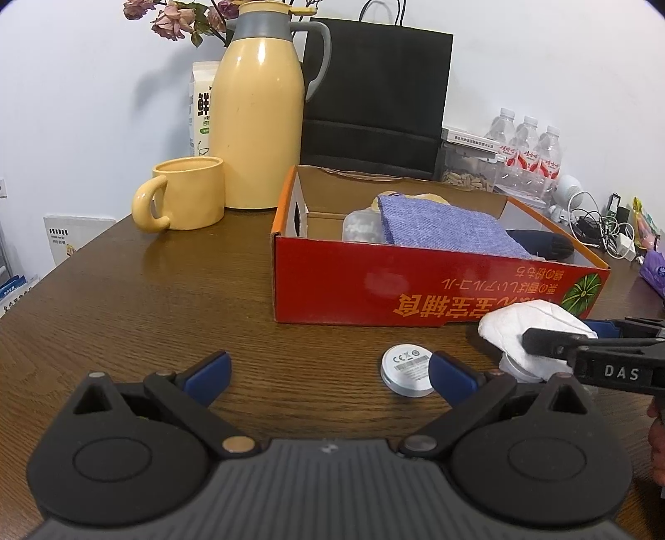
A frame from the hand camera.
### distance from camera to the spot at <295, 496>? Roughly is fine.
0.04 m

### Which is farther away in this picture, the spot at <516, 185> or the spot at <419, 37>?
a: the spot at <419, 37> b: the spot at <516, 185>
b

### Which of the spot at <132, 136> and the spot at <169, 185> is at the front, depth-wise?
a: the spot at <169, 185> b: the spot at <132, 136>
a

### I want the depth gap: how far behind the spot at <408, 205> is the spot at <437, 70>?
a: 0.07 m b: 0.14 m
b

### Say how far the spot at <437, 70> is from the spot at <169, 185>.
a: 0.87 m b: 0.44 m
b

